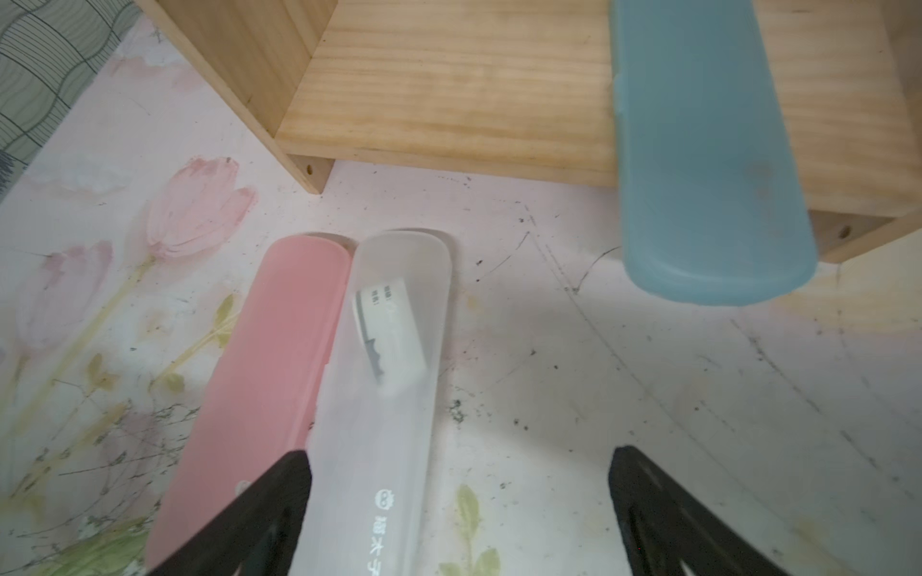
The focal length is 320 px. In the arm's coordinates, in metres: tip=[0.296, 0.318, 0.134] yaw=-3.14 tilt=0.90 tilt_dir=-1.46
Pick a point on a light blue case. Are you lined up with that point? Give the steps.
Light blue case: at (715, 222)
Going straight down, the gripper lands at: (483, 451)
Gap right in the picture ≈ 0.113 m
Gap up in the picture ≈ 0.091 m
Picture right, in the arm's axes = (cos(yaw), sin(yaw)) = (cos(-3.14), sin(-3.14)) = (-1.000, -0.002)
Picture up, in the arm's axes = (-sin(yaw), cos(yaw)) = (0.002, -1.000)
Move = gap right × picture right + gap up × picture up = 0.113 × (-1.000, -0.002) + 0.091 × (0.002, -1.000) = (-0.113, -0.091) m
Goal = tip + move = (0.296, 0.318) + (-0.113, -0.091) = (0.183, 0.227) m
Length of the move = √((-0.113)² + (-0.091)²) = 0.145 m
Lined up (within 0.02 m)? 0.145 ≥ 0.02, so no
